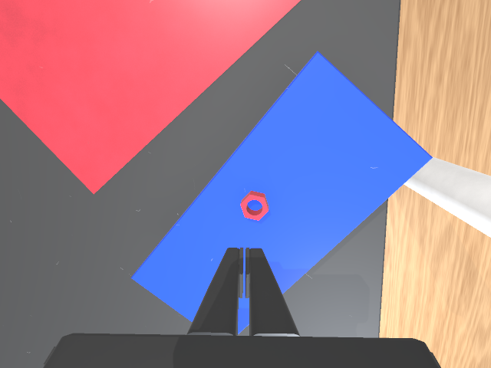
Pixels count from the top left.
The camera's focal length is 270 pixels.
> What's the left-right separation from the fingertips to the box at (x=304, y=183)? Use a full sentence.
The off-center distance of the box from the gripper centerline is 38 mm to the right.
> Q: in the gripper's frame, how should the end effector translate to align with the point at (x=369, y=16)? Use a full sentence.
The end effector points straight at the point at (x=369, y=16) after shifting 92 mm to the right and 104 mm up.
> how far r the fingers from the nut
Use a full sentence.
The distance separating the nut from the fingertips is 52 mm.
> The point at (x=37, y=225) — left of the gripper or not? Answer yes or no.
Yes
> Horizontal and vertical move so the jaws point at the point at (x=305, y=156)? Use a full sentence.
The in-plane displacement between the gripper axis and the point at (x=305, y=156) amounts to 37 mm to the right and 27 mm up.
> what's the forward distance to the box from the fingertips along the tool axis
Use a full sentence.
The remaining forward travel before the fingers are even with the box is 56 mm.
